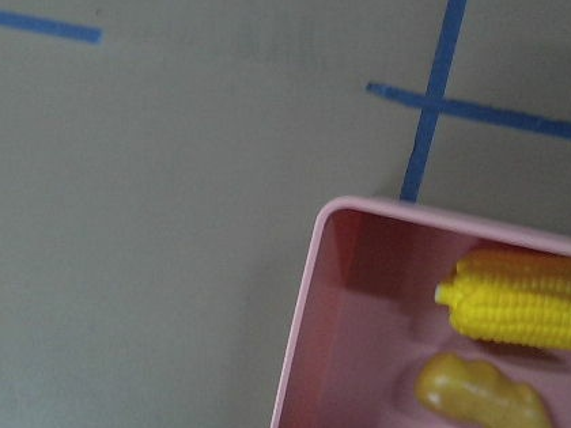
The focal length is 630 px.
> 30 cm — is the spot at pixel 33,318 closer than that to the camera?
no
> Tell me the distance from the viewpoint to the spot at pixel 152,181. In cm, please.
40.3 cm
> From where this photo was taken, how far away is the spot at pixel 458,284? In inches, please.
12.9 in
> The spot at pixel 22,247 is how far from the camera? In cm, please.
43.0 cm
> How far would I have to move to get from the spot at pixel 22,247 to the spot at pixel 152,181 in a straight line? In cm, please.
10.8 cm
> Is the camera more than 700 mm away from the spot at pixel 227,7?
no
